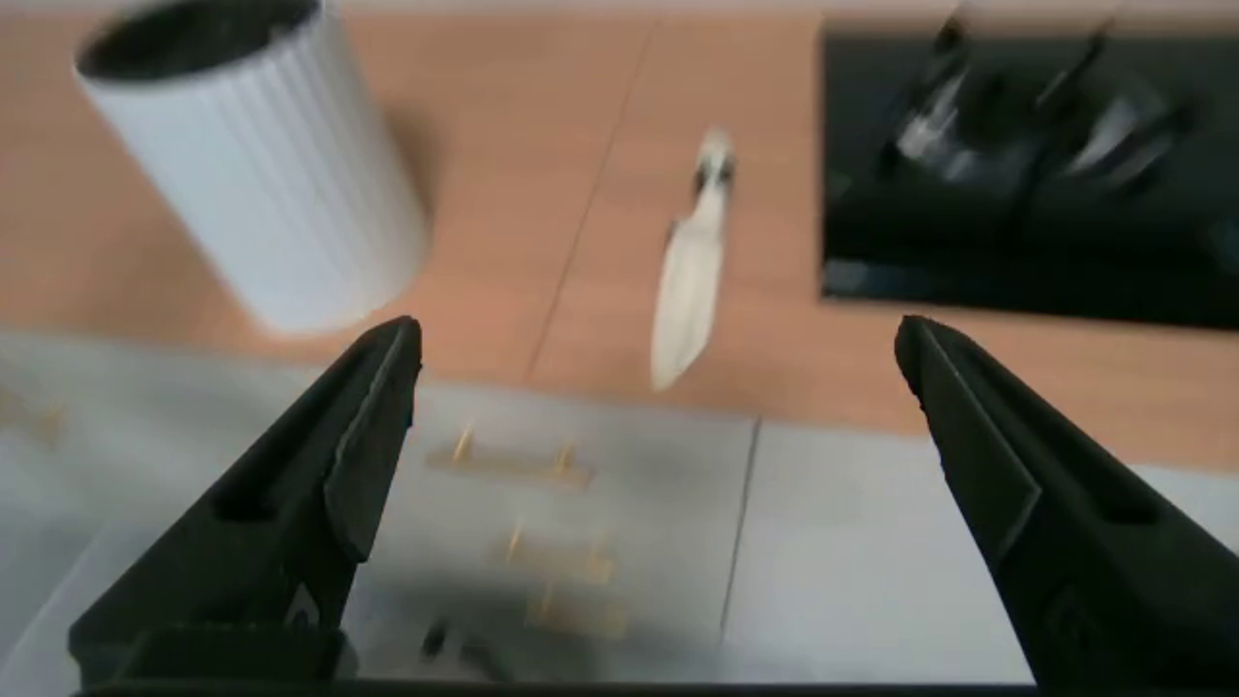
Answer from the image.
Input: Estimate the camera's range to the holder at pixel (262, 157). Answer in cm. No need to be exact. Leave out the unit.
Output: 38
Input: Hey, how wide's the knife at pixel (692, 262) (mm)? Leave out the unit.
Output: 47
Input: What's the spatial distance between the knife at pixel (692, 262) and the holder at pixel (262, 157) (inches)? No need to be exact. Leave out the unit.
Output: 12
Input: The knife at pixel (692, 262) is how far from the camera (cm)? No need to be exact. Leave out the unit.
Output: 50
